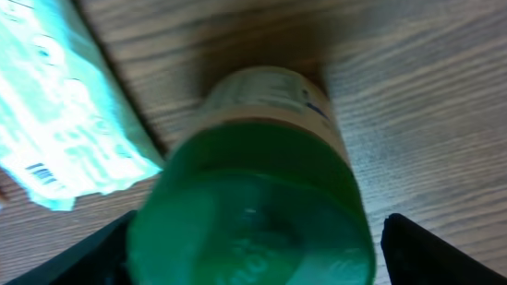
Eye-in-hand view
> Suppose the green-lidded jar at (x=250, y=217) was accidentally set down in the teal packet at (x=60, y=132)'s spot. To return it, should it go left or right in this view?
right
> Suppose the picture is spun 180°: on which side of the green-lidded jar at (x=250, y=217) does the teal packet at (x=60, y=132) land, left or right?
right
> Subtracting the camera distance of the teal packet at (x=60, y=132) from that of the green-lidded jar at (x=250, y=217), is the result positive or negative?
negative
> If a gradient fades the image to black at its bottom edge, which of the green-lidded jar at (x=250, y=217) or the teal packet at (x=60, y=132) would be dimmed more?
the green-lidded jar
